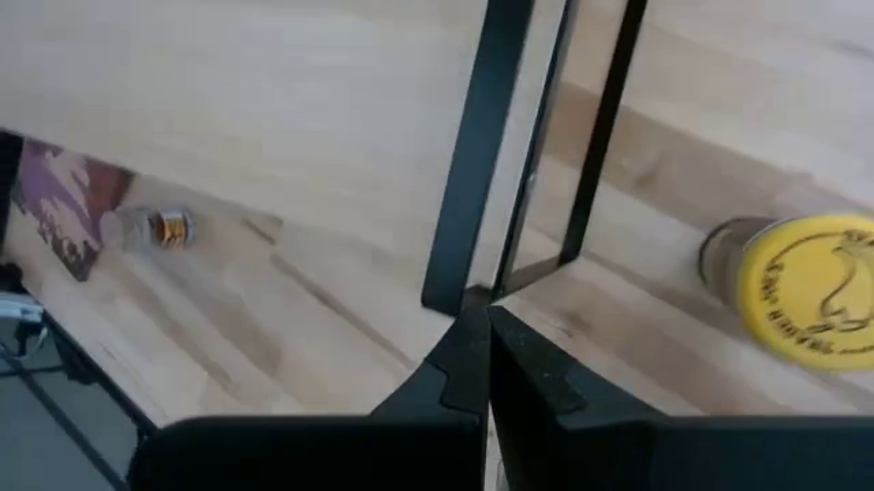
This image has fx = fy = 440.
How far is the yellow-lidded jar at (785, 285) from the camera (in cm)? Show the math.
Physical size ≈ 4.4 cm
Edges: (785, 220), (785, 358)
Apparent size = 358 - 220 = 138 px
Depth = focal length · physical size / apparent size = 440 · 4.4 / 138 = 14.0 cm
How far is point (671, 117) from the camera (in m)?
0.242
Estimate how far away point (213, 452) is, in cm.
3.4
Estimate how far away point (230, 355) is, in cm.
39.5
